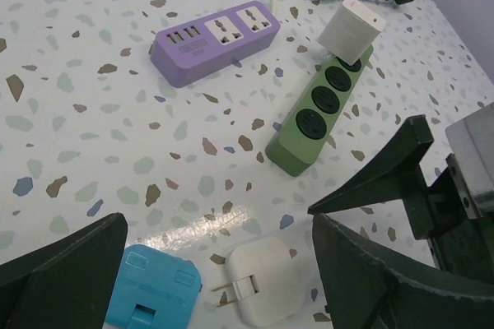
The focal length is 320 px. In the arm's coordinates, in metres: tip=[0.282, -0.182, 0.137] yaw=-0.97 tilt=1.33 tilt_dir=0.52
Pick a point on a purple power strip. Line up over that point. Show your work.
Purple power strip: pixel (191, 49)
Spot straight below the gripper: (172, 263)
Gap right in the picture ≈ -0.003 m
Gap up in the picture ≈ 0.202 m
Picture right, in the arm's axes = (cos(yaw), sin(yaw)) = (cos(-0.97), sin(-0.97)) = (0.565, -0.825)
Picture up, in the arm's axes = (-sin(yaw), cos(yaw)) = (0.825, 0.565)
Move = gap right * picture right + gap up * picture up = -0.003 * (0.565, -0.825) + 0.202 * (0.825, 0.565) = (0.165, 0.117) m
Target = tip + move = (0.282, -0.182) + (0.165, 0.117) = (0.447, -0.065) m
Length of the move = sqrt(0.165^2 + 0.117^2) = 0.202 m
Already lined up (within 0.02 m)? 0.202 >= 0.02, so no
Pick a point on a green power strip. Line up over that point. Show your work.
Green power strip: pixel (295, 147)
Spot straight below the gripper: (172, 263)
Gap right in the picture ≈ 0.108 m
Gap up in the picture ≈ 0.117 m
Picture right, in the arm's axes = (cos(yaw), sin(yaw)) = (cos(-0.97), sin(-0.97)) = (0.565, -0.825)
Picture up, in the arm's axes = (-sin(yaw), cos(yaw)) = (0.825, 0.565)
Move = gap right * picture right + gap up * picture up = 0.108 * (0.565, -0.825) + 0.117 * (0.825, 0.565) = (0.158, -0.023) m
Target = tip + move = (0.282, -0.182) + (0.158, -0.023) = (0.440, -0.205) m
Length of the move = sqrt(0.158^2 + (-0.023)^2) = 0.160 m
Already lined up (within 0.02 m)? 0.160 >= 0.02, so no
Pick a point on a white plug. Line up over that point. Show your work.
White plug: pixel (354, 26)
Spot straight below the gripper: (172, 263)
Gap right in the picture ≈ 0.171 m
Gap up in the picture ≈ 0.262 m
Picture right, in the arm's axes = (cos(yaw), sin(yaw)) = (cos(-0.97), sin(-0.97)) = (0.565, -0.825)
Picture up, in the arm's axes = (-sin(yaw), cos(yaw)) = (0.825, 0.565)
Move = gap right * picture right + gap up * picture up = 0.171 * (0.565, -0.825) + 0.262 * (0.825, 0.565) = (0.313, 0.007) m
Target = tip + move = (0.282, -0.182) + (0.313, 0.007) = (0.595, -0.175) m
Length of the move = sqrt(0.313^2 + 0.007^2) = 0.313 m
Already lined up (within 0.02 m)? 0.313 >= 0.02, so no
